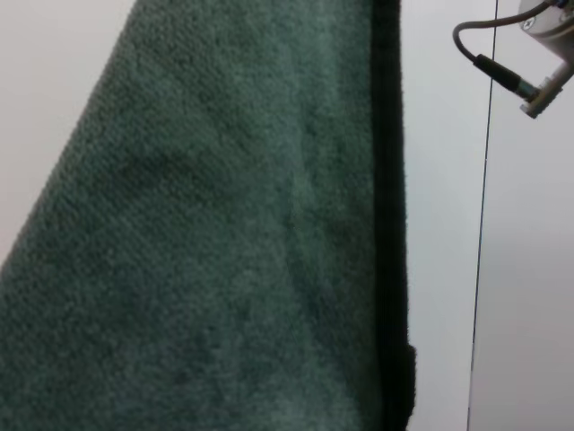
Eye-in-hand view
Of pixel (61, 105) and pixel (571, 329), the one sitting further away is pixel (571, 329).
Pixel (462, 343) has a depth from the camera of 765 mm.
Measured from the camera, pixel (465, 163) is 751 mm away.
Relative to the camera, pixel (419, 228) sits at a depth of 755 mm.
